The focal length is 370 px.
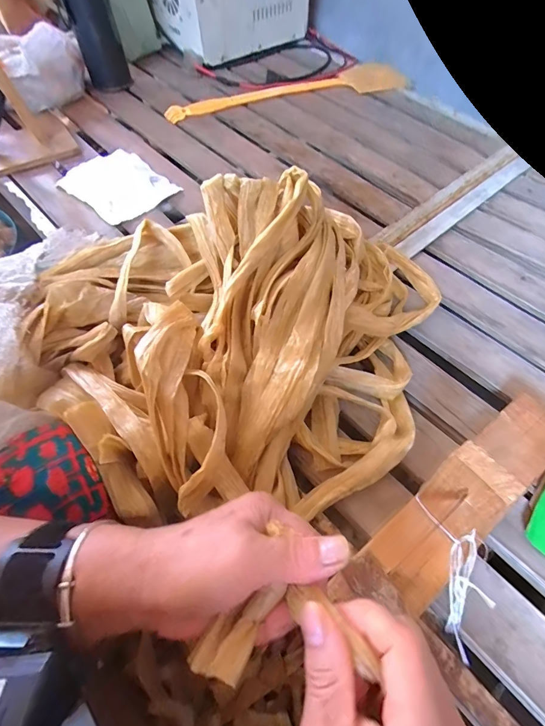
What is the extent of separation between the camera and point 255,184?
0.407 meters

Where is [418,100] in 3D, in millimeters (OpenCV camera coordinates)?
(307, -546, 752)

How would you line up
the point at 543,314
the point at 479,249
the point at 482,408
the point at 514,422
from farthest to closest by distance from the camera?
the point at 479,249
the point at 543,314
the point at 482,408
the point at 514,422

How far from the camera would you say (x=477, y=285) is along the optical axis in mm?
482

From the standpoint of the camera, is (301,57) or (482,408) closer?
(482,408)

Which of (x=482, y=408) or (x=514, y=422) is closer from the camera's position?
(x=514, y=422)

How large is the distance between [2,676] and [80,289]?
0.322 meters

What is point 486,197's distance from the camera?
0.588 metres

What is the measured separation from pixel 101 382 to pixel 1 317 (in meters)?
0.095

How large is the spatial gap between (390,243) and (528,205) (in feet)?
0.846

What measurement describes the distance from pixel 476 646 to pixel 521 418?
199mm

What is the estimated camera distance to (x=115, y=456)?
1.053 ft

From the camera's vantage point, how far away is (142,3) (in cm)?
79.9

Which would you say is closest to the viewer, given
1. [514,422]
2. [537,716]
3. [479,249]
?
[537,716]

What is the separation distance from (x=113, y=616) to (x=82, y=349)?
0.251m

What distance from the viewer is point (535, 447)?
1.064 ft

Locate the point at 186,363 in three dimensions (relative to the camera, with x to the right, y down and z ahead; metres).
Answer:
(-0.074, 0.000, 0.327)

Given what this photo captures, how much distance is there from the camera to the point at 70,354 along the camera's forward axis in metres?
0.386

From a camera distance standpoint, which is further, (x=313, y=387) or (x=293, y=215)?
(x=293, y=215)

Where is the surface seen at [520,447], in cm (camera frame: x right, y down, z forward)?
(23.0, 7.8, 32.5)

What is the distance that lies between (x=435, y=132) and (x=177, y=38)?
1.917 ft

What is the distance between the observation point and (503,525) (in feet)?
1.024

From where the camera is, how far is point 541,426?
33.6cm
